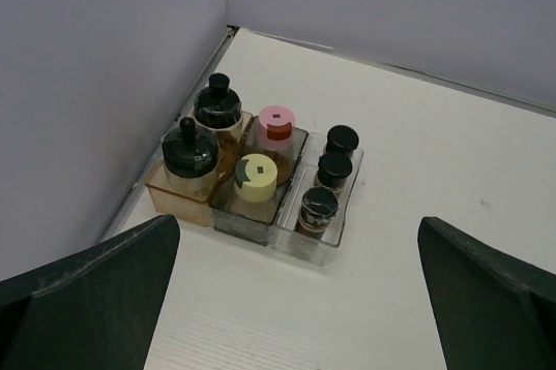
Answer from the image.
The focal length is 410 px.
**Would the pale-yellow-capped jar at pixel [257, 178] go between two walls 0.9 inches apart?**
no

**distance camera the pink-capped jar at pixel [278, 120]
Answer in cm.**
50 centimetres

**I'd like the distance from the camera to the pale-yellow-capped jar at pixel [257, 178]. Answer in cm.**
45 centimetres

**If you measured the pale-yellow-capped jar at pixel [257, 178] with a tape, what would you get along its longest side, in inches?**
3 inches

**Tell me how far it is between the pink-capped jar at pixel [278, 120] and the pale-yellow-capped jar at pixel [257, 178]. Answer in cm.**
9 centimetres

